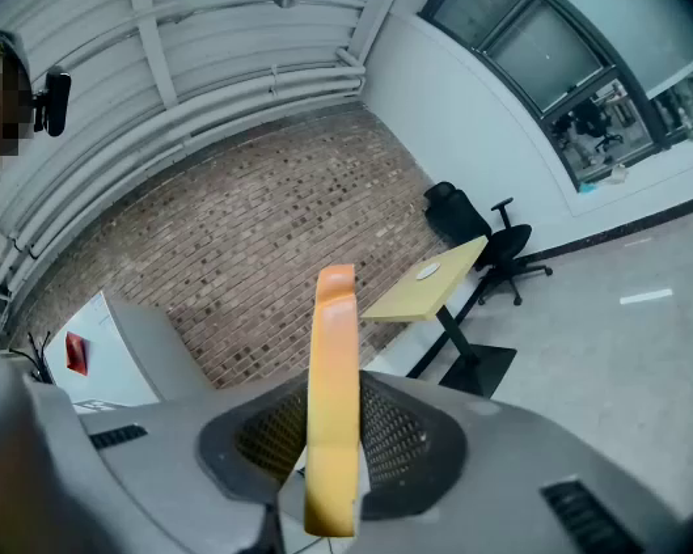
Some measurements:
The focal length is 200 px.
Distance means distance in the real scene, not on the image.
Straight-line distance, pixel (x=387, y=122) to pixel (x=227, y=261): 2.29 metres.
Of the two, pixel (x=422, y=110) and pixel (x=227, y=261), the one nearest the camera is pixel (x=227, y=261).
Along the camera's viewing axis, pixel (x=384, y=101) is 1.81 metres out.
The direct distance between pixel (x=398, y=265) and pixel (x=422, y=110) works out to 1.61 metres.
Going straight from pixel (x=384, y=101) to pixel (x=185, y=227) covers 2.38 metres.
Of pixel (x=387, y=122) and pixel (x=398, y=265), nearest the camera position is pixel (x=398, y=265).
The z-distance from the camera to pixel (x=426, y=288) is 0.91 metres.
Pixel (x=185, y=227) lies at roughly 1.18 metres from the camera.
